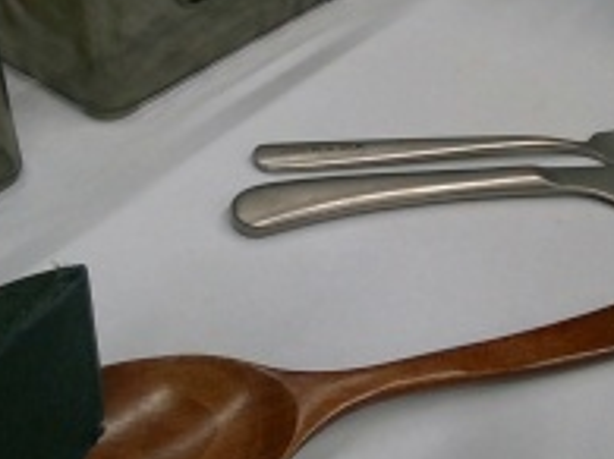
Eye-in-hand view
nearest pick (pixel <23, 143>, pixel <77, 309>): Pixel <77, 309>.
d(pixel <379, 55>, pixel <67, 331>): 10 in.
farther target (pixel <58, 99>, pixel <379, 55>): Pixel <379, 55>.
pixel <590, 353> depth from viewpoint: 7 in.
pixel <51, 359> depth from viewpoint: 3 in.
